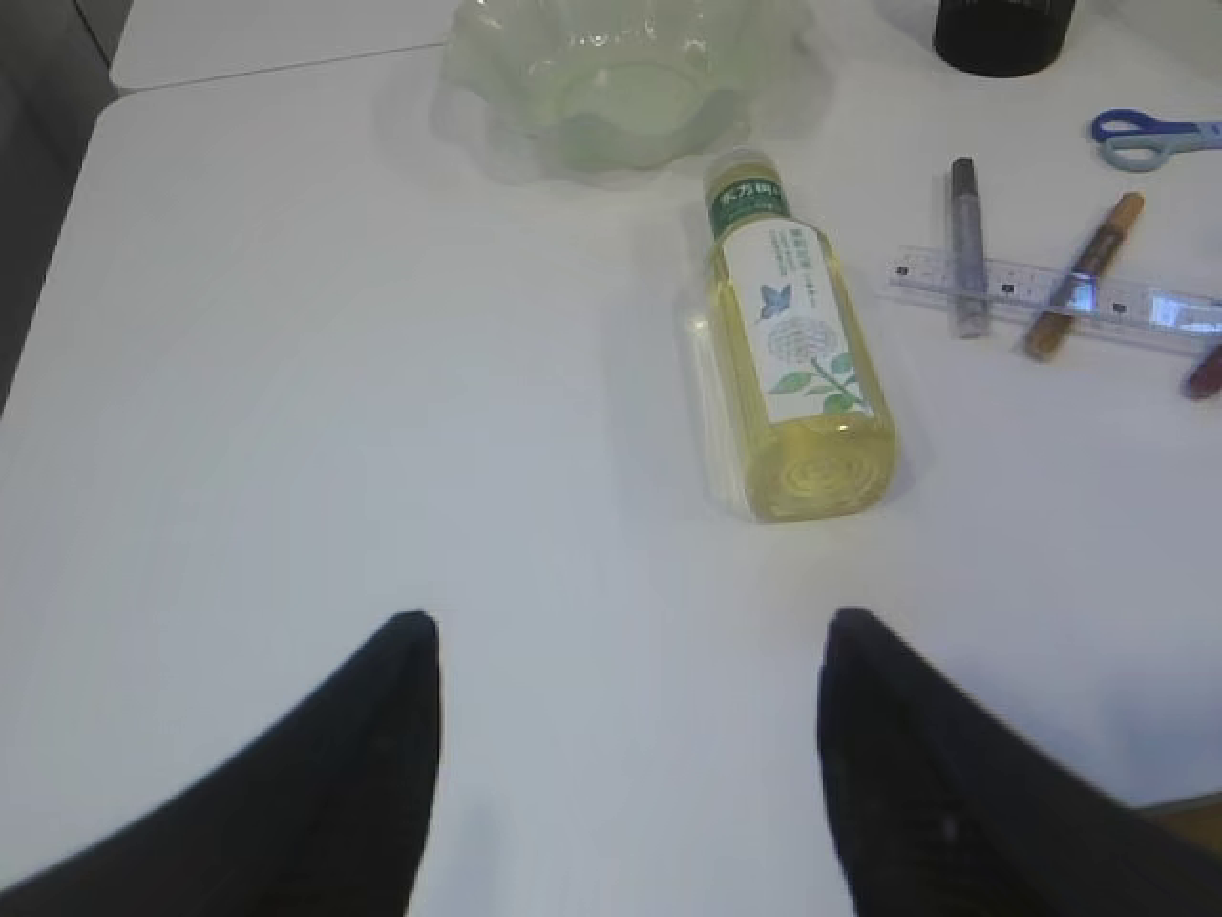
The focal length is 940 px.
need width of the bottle 6.2 centimetres.
